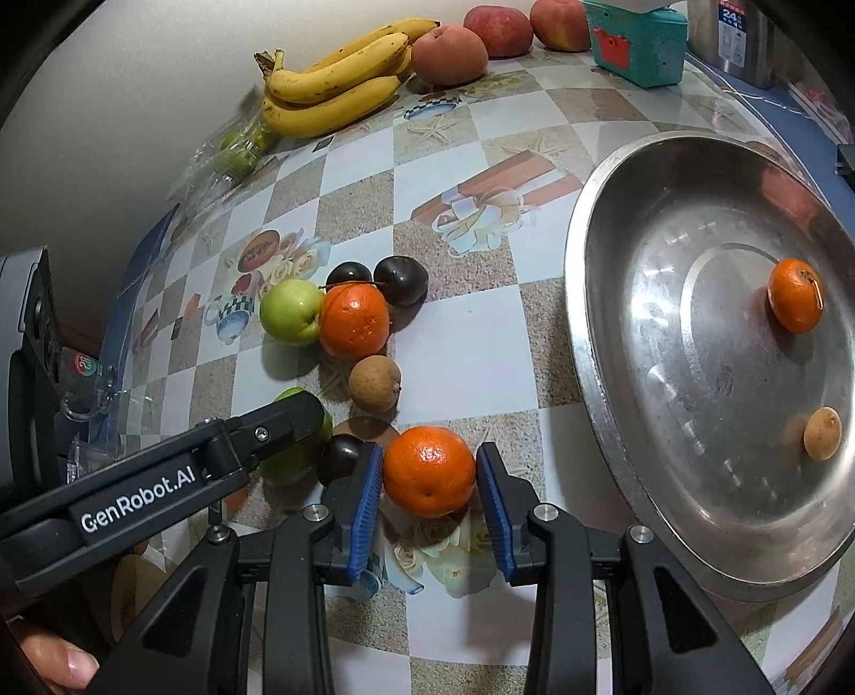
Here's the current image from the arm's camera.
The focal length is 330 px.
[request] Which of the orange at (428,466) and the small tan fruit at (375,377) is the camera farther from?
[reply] the small tan fruit
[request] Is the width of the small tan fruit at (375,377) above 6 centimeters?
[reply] no
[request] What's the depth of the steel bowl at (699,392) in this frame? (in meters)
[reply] approx. 0.107 meters
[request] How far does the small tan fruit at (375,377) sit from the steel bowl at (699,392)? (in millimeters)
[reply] approx. 146 millimeters
